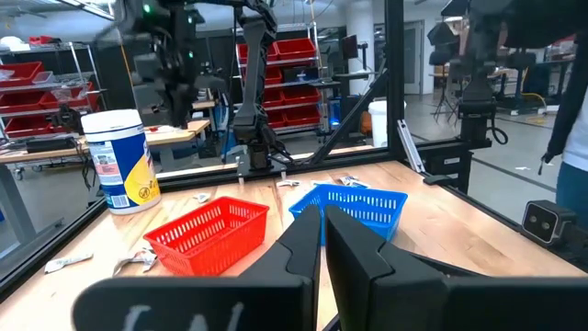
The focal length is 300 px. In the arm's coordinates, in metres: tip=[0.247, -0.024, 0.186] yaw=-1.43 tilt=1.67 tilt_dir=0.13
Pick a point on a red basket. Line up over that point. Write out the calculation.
Red basket: pixel (190, 237)
Spot straight below the gripper: below the picture
Gap right in the picture ~ -0.192 m
Gap up in the picture ~ 0.320 m
Picture right, in the arm's axes = (cos(yaw), sin(yaw)) = (cos(-1.43), sin(-1.43)) = (0.140, -0.990)
Picture up, in the arm's axes = (-sin(yaw), cos(yaw)) = (0.990, 0.140)
Move = gap right * picture right + gap up * picture up = -0.192 * (0.140, -0.990) + 0.320 * (0.990, 0.140) = (0.290, 0.235) m
Target = tip + move = (0.247, -0.024) + (0.290, 0.235) = (0.537, 0.211) m
Length of the move = sqrt(0.290**2 + 0.235**2) = 0.373 m
Already lined up (within 0.02 m)? 0.373 >= 0.02, so no
